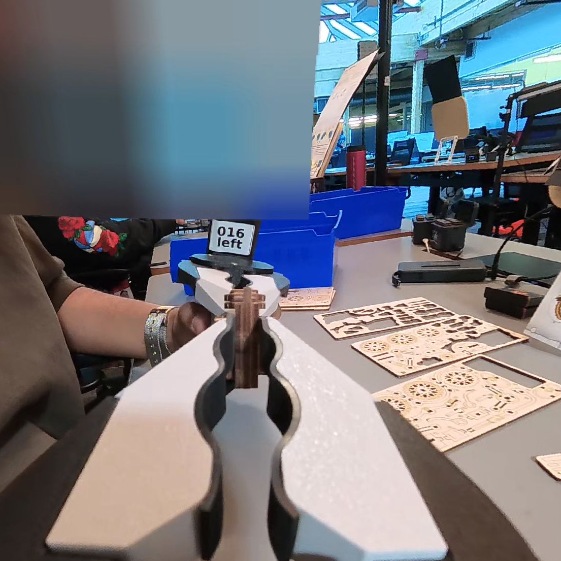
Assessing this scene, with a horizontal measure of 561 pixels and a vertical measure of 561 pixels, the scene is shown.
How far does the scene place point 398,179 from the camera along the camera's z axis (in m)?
3.589

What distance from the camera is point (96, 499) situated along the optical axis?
0.205 feet

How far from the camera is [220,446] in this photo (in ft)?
1.029

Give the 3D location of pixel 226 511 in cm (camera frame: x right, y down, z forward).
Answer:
(-3.7, 15.4, 24.4)

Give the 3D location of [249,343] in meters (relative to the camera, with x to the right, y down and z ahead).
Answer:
(-0.012, 0.023, 0.139)

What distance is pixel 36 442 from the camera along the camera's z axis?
0.264 meters

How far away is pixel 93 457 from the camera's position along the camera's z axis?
0.071m

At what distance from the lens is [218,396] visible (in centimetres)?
9.8

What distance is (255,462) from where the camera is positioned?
0.291m

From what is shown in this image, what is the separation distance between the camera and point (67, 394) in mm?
320

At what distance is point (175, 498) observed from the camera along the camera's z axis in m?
0.064
